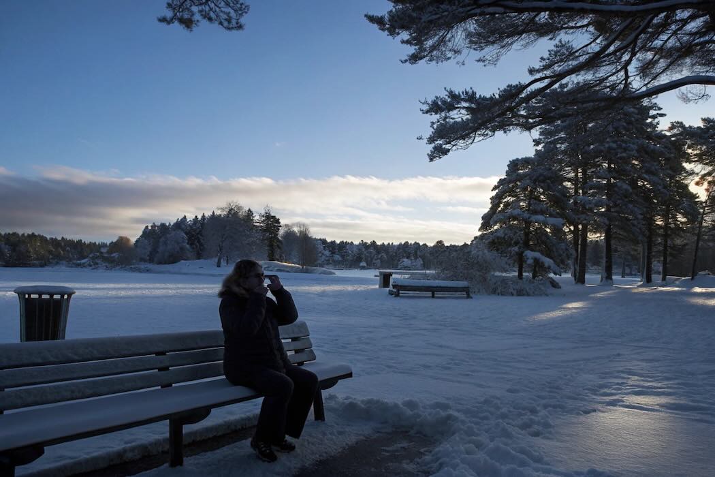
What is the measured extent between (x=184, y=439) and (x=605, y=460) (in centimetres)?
332

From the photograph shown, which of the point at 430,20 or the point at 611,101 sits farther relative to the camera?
the point at 611,101

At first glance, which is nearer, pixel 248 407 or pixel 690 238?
pixel 248 407

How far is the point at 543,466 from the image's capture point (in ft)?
11.4

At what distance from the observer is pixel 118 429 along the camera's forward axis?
2945 mm

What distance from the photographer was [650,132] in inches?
1062

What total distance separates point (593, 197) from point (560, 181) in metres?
2.29

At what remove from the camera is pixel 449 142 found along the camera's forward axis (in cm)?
913

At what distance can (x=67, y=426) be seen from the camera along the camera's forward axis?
9.18 ft

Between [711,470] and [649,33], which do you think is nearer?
[711,470]

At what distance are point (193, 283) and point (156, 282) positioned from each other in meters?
2.45

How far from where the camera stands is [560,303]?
1888 centimetres

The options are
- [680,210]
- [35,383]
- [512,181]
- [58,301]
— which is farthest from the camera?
[680,210]

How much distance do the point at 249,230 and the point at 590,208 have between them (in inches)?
1680

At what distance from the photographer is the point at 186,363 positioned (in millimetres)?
3924

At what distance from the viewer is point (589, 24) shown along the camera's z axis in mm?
8508

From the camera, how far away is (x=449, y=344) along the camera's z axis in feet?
30.5

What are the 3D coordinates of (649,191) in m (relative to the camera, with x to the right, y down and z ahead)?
(16.64, -2.65, 27.50)

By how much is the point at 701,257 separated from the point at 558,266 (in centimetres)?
5289

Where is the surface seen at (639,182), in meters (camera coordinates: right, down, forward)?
(16.55, -3.26, 28.41)

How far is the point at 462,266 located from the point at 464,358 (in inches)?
663

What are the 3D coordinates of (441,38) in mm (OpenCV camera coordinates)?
(1365, -3245, 7848)

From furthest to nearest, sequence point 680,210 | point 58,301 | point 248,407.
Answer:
point 680,210 > point 58,301 > point 248,407
